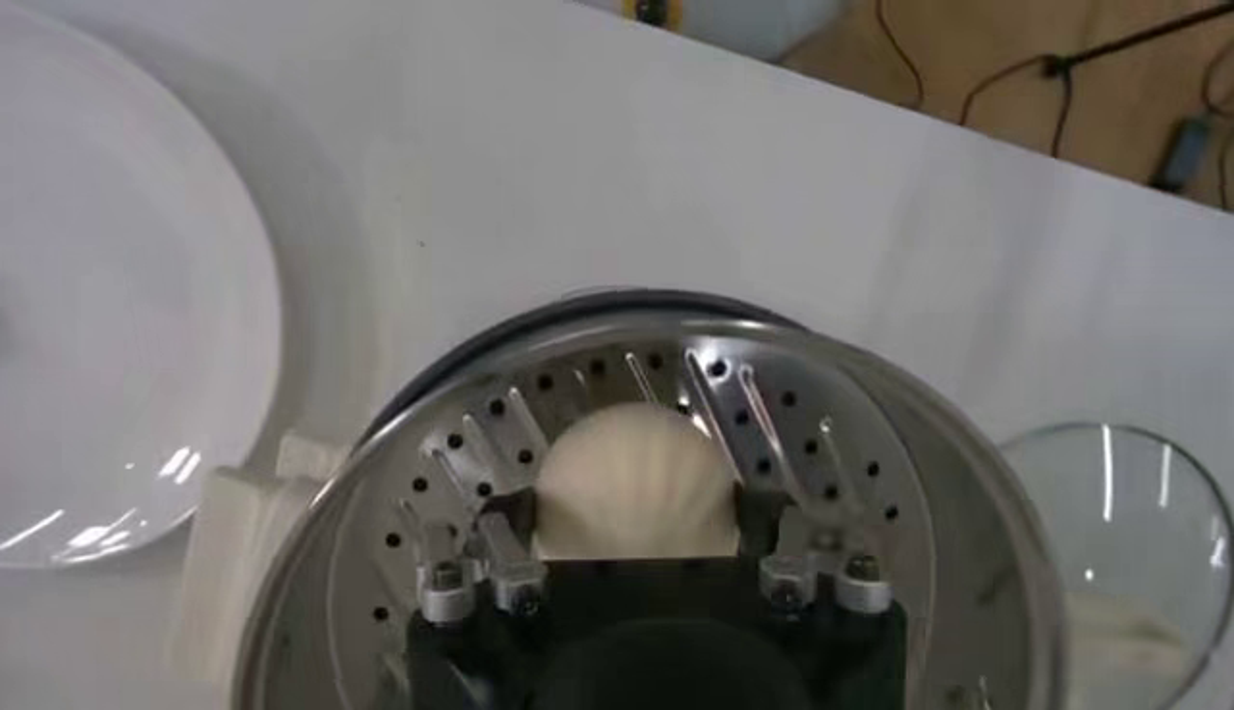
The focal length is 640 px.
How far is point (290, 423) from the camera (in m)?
0.406
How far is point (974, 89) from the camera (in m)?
1.085
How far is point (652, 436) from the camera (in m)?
0.236
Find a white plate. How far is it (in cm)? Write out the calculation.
Pixel: (139, 280)
Opposite edges: (140, 70), (140, 545)
Apparent size = 545 - 70 = 475 px
True size: about 27.6 cm
Depth = focal length * true size / apparent size = 640 * 27.6 / 475 = 37.2 cm
